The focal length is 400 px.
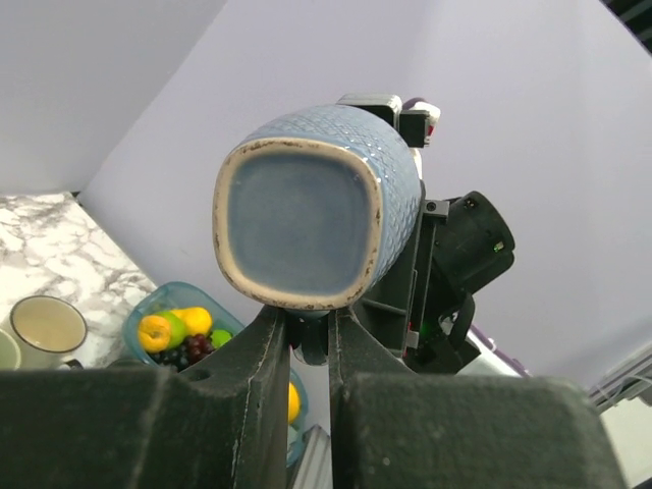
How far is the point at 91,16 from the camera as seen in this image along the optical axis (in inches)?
22.21

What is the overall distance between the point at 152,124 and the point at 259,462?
0.896m

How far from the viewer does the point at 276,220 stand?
97 millimetres

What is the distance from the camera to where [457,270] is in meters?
0.304

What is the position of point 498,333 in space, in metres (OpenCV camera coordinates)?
(0.331, 0.164, 0.773)

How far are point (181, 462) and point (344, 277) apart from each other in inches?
2.45

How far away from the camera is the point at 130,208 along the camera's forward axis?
88.3cm

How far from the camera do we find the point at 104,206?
2.937 ft

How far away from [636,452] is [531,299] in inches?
14.34

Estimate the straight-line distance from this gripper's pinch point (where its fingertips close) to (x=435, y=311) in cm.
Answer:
20.3

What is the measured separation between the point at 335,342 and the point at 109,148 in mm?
915

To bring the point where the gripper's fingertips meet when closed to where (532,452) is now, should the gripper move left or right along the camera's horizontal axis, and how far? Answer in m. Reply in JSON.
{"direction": "right", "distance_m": 0.022}

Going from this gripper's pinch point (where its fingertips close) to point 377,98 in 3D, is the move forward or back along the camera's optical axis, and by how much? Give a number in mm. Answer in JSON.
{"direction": "forward", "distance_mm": 106}

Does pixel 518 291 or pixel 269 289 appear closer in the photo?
pixel 269 289

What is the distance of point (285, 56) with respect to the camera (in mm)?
753

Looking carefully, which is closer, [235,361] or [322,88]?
[235,361]

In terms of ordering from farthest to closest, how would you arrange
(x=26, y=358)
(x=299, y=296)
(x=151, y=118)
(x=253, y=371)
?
1. (x=151, y=118)
2. (x=26, y=358)
3. (x=299, y=296)
4. (x=253, y=371)

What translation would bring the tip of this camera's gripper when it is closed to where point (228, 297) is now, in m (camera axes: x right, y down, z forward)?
(-0.214, 0.088, 0.730)

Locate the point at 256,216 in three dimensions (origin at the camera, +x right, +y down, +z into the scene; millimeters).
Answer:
(-18, -8, 97)

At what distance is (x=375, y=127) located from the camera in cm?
11.7

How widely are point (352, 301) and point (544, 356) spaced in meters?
0.802

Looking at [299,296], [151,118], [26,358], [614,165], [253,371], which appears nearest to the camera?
[253,371]

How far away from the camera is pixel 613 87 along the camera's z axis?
65.3 cm

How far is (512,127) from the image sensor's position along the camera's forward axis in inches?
27.39

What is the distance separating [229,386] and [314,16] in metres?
0.802

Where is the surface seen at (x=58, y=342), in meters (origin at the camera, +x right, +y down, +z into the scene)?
(-0.337, 0.116, 0.492)

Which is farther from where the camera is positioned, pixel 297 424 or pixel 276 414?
pixel 297 424
